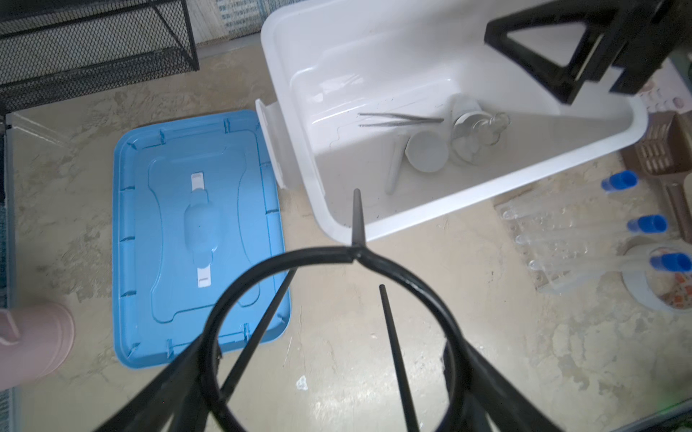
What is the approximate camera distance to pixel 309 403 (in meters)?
0.331

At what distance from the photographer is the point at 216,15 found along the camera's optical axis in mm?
423

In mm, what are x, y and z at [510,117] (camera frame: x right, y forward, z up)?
(249, 338, 120)

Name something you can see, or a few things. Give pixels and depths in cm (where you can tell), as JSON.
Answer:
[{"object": "black ring tripod", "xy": [318, 258]}, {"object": "tweezers", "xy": [427, 120], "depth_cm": 40.4}]

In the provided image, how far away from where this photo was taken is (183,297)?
1.153 feet

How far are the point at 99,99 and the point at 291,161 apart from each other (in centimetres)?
43.0

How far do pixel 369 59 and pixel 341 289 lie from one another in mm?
302

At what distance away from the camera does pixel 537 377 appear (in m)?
0.338

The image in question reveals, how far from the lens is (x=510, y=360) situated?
13.48 inches

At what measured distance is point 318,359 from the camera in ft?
1.121

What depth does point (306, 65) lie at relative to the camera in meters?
0.292

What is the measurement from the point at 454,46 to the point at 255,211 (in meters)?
0.377

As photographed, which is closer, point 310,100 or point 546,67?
point 546,67

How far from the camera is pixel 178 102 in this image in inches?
16.50

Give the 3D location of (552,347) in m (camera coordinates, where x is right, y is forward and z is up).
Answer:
(0.316, 0.346, -0.186)

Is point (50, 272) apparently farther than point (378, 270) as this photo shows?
Yes

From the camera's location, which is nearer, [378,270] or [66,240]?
[378,270]

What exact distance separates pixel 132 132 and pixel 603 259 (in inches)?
29.97
